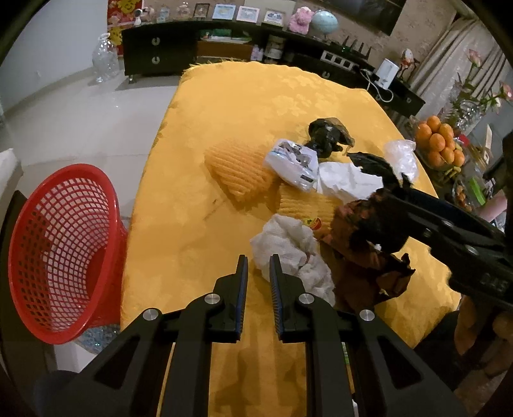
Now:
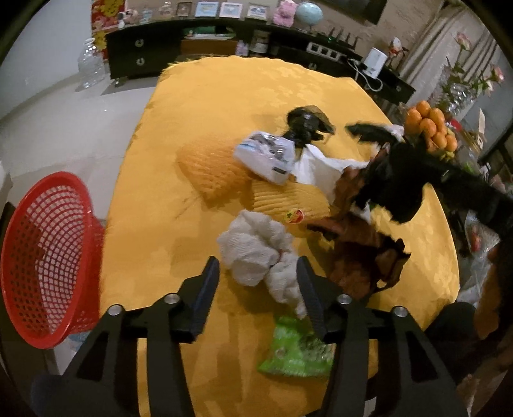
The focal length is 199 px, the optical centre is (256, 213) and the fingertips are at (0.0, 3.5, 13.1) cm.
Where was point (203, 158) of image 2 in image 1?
[233, 162]
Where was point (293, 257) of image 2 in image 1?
[318, 260]
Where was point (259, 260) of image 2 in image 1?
[291, 261]
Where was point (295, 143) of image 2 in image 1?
[317, 153]
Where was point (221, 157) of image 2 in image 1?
[250, 162]
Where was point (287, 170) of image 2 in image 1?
[314, 179]
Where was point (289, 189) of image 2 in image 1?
[312, 197]
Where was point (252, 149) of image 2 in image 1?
[282, 157]
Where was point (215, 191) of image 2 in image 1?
[245, 194]
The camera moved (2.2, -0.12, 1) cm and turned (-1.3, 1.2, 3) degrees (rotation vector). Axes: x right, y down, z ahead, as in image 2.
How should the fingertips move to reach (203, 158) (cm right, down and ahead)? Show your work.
Match in image 1: (233, 162)
Lens distortion: too large to triangulate
Estimated depth: about 19.5 cm
Right of the camera: about -5.5 cm
Down from the camera: about -5.7 cm
Offset = (right, down, depth) - fingertips = (-5.5, -5.7, 19.5) - (0.0, 3.5, 13.1) = (-5.5, -9.2, 6.4) cm
If I closed now, would that point be between the fingertips? no
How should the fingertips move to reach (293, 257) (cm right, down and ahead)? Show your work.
Match in image 1: (318, 260)
Lens distortion: too large to triangulate
Estimated depth: about 14.3 cm
Right of the camera: about 2.8 cm
Down from the camera: about 3.3 cm
Offset = (right, down, depth) - fingertips = (2.8, 3.3, 14.3) - (0.0, 3.5, 13.1) = (2.8, -0.2, 1.2) cm
If I closed now, would that point be between the fingertips? maybe
